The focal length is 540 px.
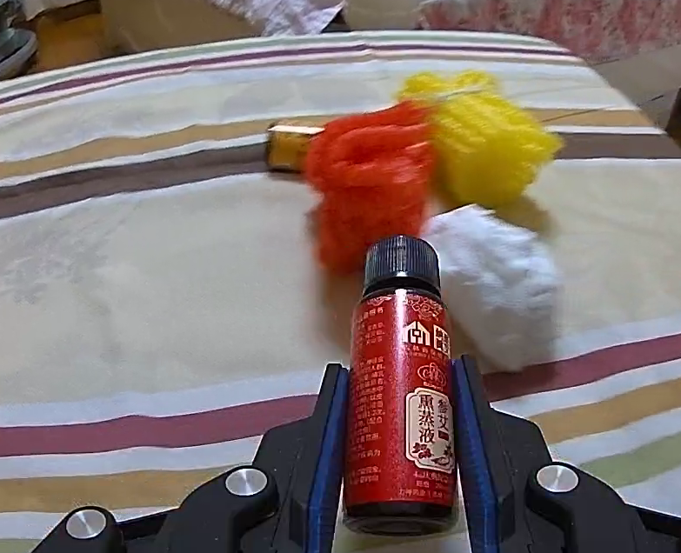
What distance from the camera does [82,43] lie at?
2020 millimetres

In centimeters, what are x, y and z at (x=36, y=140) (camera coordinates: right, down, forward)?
(-19.1, -8.0, 28.4)

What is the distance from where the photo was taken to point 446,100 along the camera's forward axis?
223 millimetres

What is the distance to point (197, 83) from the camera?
327 mm

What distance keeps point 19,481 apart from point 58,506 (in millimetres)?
18

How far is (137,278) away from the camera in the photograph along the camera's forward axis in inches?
8.09

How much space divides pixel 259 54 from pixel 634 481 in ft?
1.149

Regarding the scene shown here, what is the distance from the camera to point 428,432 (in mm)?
101

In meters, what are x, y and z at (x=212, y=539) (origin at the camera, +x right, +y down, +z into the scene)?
(-0.019, 0.037, 0.068)

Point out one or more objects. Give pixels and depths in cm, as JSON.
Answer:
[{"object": "striped bedcover", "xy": [0, 273], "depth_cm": 20.6}, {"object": "small red bottle", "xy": [403, 412], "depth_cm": 10.3}]

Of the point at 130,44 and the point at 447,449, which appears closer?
the point at 447,449

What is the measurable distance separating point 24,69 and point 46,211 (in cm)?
219.1

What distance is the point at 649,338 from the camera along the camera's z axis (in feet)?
0.604

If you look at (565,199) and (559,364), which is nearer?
(559,364)

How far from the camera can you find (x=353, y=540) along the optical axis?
0.136 meters

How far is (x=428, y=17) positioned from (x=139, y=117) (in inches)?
18.25

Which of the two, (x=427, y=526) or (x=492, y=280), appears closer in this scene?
(x=427, y=526)

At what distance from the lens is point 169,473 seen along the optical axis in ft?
0.488
